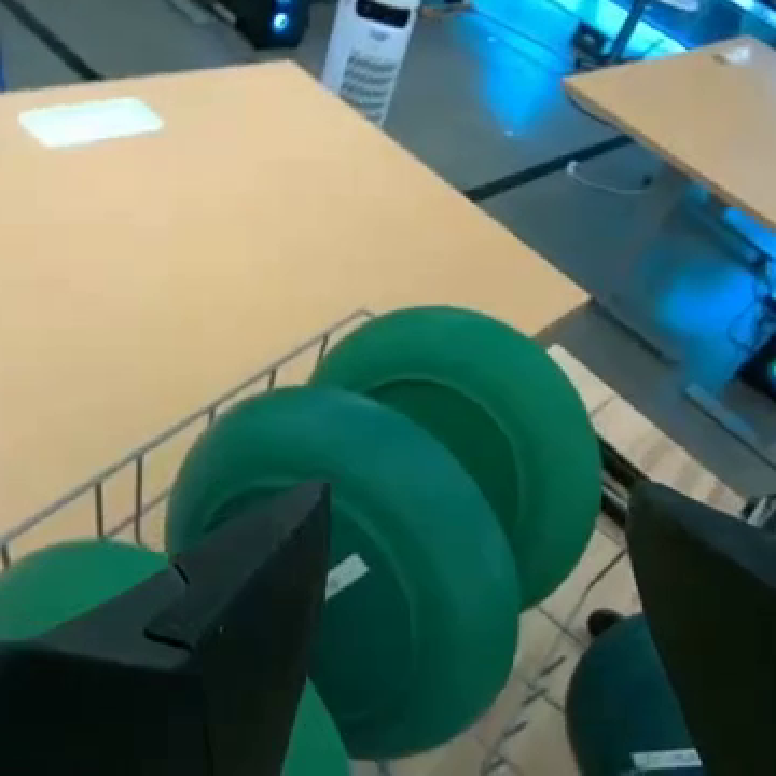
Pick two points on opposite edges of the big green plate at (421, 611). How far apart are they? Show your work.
True span ≈ 22.6 cm
Edges: (230, 412), (489, 702)
Apparent span = sqrt((489 - 230)^2 + (702 - 412)^2) = 389 px
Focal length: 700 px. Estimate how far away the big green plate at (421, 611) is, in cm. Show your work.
Depth = focal length * true span / apparent span = 700 * 22.6 / 389 = 40.7 cm
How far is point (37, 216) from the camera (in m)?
0.814
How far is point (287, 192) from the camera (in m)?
1.009
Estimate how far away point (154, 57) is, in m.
2.662
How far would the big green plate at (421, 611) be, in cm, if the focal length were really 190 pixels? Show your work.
Depth = focal length * true span / apparent span = 190 * 22.6 / 389 = 11.0 cm
